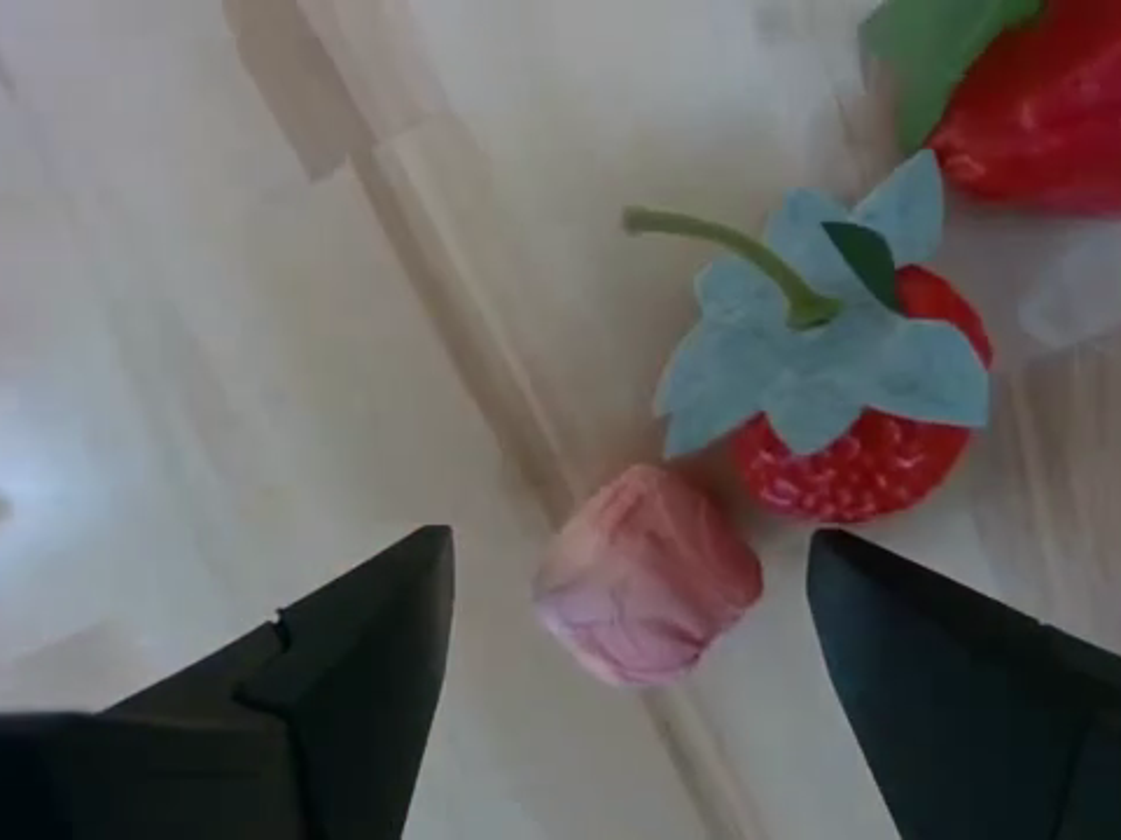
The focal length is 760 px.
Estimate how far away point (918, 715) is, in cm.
7.9
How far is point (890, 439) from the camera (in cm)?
8.4
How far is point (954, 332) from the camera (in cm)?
7.6
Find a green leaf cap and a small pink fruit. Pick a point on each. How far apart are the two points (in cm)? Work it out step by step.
Green leaf cap: pixel (811, 369), depth ≈ 8.1 cm
Small pink fruit: pixel (645, 605), depth ≈ 9.9 cm
Gap in the image plane ≈ 3.4 cm
Depth gap = 9.9 − 8.1 = 1.8 cm
Straight-line distance = √(gap in the image plane² + depth gap²) = √(3.4² + 1.8²) = 3.8 cm
